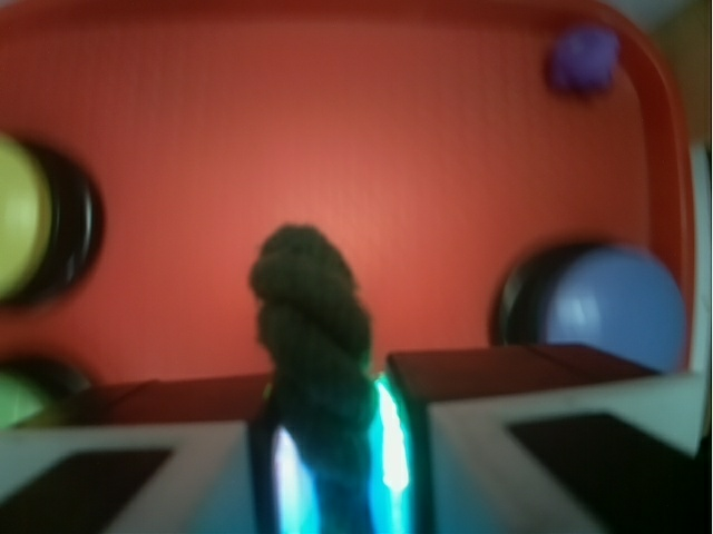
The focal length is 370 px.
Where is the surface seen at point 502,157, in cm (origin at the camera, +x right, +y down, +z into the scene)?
(7.8, -5.5, 17.1)

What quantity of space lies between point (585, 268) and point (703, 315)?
102 millimetres

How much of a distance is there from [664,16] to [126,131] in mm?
279

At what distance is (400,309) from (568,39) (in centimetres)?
15.5

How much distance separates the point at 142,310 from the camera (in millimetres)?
167

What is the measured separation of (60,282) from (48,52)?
11.5 cm

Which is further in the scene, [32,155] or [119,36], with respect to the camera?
[119,36]

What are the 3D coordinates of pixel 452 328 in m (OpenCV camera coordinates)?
(0.054, 0.027, 0.173)

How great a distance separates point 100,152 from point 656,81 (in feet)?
0.91

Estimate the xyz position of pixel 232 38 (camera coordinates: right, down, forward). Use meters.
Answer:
(-0.050, -0.109, 0.166)

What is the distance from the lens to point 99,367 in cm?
16.7

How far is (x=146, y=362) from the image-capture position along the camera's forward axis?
0.17 meters

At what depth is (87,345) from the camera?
166 millimetres

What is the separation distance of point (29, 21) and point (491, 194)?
0.25 m

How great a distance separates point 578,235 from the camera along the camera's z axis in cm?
17.4

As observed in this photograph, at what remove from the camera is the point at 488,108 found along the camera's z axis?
6.71 inches

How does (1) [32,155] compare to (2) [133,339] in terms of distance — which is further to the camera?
(2) [133,339]

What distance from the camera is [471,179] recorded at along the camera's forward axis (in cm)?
17.1

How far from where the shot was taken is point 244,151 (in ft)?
0.55

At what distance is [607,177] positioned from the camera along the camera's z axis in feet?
0.57
